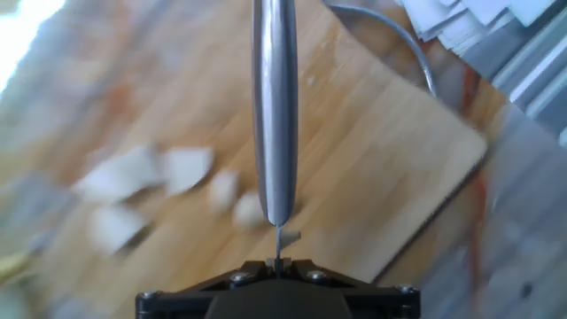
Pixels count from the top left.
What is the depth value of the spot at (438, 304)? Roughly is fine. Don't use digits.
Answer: Three hundred sixty-five millimetres.
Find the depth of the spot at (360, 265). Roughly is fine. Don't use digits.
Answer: Three hundred forty-one millimetres.
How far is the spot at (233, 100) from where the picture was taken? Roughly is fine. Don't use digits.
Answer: Three hundred fifteen millimetres.
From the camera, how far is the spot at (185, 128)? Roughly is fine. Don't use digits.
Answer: Three hundred eighteen millimetres.
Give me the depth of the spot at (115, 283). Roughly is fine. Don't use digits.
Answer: Three hundred forty-two millimetres.
